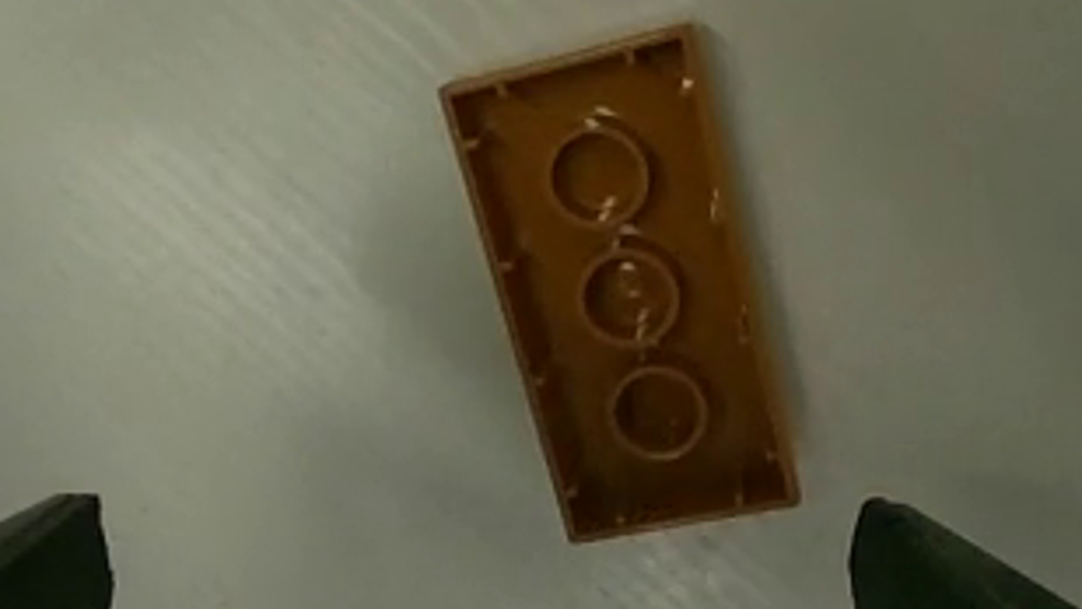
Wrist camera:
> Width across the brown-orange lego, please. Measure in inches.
Close to 1.2 inches.
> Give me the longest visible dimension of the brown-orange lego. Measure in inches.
Around 2.5 inches, longest side.
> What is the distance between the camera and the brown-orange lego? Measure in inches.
The depth is 6.8 inches.
